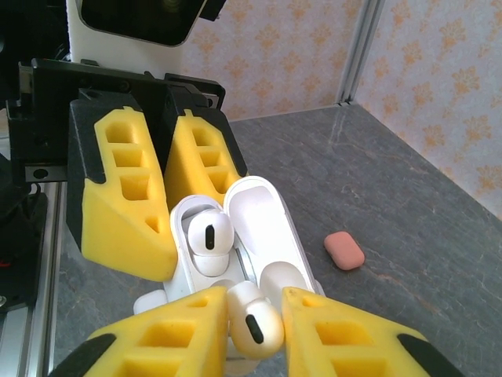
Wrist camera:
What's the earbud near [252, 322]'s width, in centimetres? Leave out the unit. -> 1.5
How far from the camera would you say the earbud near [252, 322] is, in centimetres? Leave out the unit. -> 8.4
